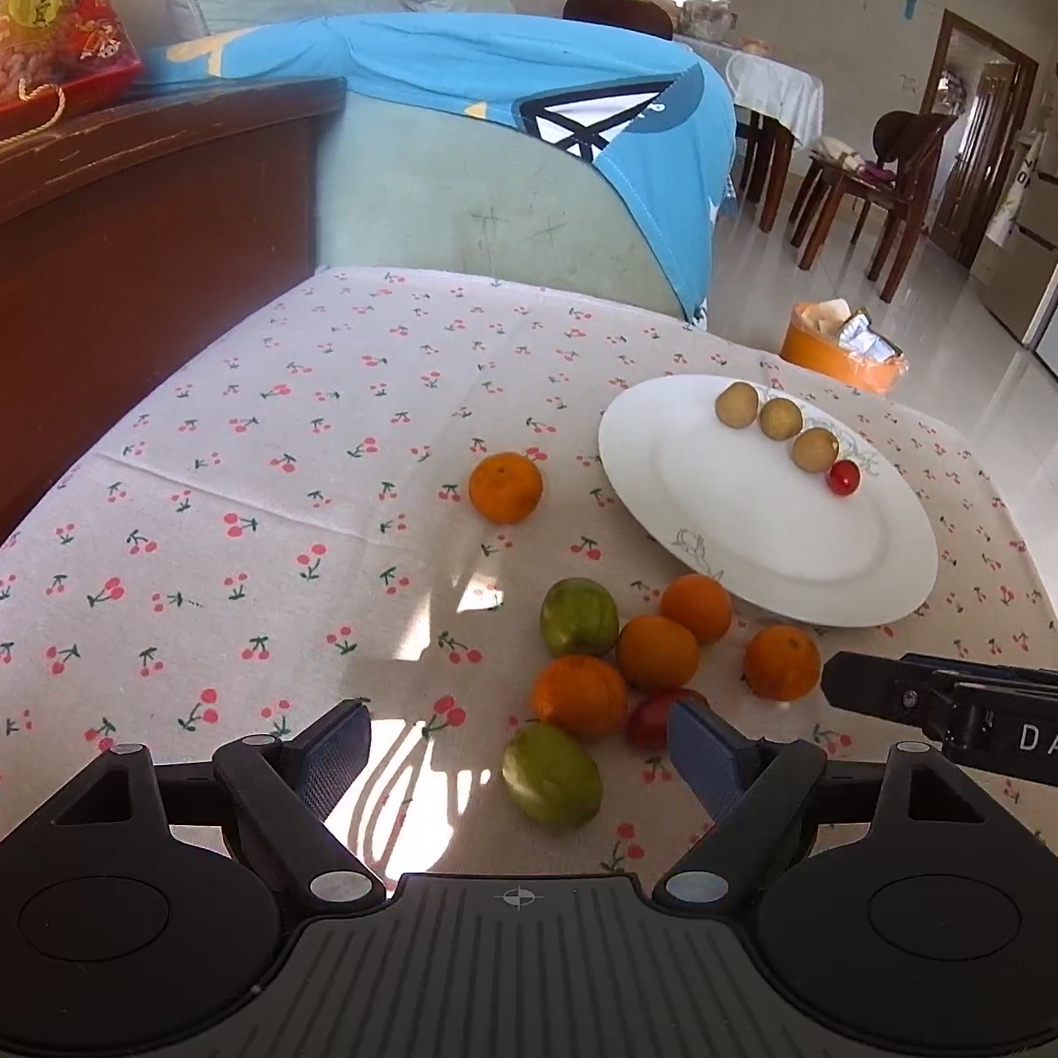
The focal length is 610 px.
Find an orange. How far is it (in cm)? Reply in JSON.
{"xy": [581, 692], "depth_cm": 19.5}
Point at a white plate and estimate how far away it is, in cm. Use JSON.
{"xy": [725, 497], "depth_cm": 30.4}
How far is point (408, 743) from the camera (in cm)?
19.8
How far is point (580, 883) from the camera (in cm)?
6.2
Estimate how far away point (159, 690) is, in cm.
19.2
